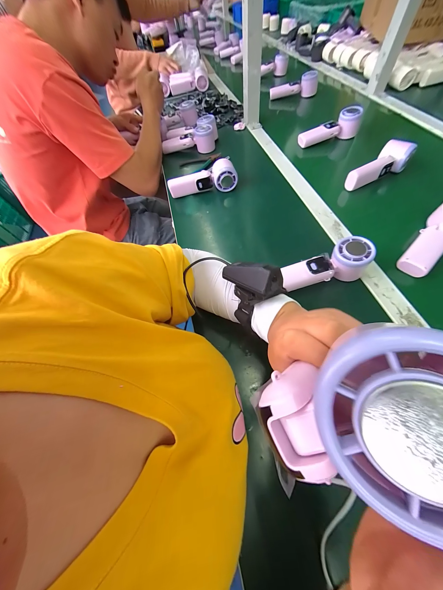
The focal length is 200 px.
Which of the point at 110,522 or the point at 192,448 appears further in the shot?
the point at 192,448

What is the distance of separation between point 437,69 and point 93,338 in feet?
3.92

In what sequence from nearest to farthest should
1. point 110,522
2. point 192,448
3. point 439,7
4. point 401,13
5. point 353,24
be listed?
1. point 110,522
2. point 192,448
3. point 401,13
4. point 439,7
5. point 353,24

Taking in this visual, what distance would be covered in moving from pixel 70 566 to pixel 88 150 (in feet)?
2.08

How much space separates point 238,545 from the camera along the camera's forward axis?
18.0 cm

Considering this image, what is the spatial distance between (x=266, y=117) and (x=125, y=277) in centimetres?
97.5

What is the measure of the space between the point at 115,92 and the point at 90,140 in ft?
3.51

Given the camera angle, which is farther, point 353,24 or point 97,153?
point 353,24

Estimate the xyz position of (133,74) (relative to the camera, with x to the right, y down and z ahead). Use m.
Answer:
(-0.422, -1.070, 0.971)

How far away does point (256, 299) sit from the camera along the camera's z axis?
8.84 inches

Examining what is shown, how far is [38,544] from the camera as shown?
0.11 meters

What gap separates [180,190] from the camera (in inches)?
19.82

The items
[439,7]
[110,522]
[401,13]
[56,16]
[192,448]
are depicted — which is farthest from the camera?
[439,7]

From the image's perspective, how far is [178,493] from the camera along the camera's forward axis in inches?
6.30

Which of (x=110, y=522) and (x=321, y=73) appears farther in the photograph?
(x=321, y=73)

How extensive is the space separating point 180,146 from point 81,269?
2.042 feet

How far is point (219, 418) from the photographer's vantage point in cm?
20.7

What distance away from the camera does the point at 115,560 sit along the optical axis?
122 mm

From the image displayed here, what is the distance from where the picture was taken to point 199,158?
60.5 cm

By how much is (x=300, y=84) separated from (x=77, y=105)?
74.1 cm

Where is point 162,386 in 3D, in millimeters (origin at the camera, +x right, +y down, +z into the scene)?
(-51, 80, 181)

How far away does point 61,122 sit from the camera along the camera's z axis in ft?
1.38

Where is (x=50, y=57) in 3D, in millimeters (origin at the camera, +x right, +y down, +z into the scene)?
(-312, -437, 370)
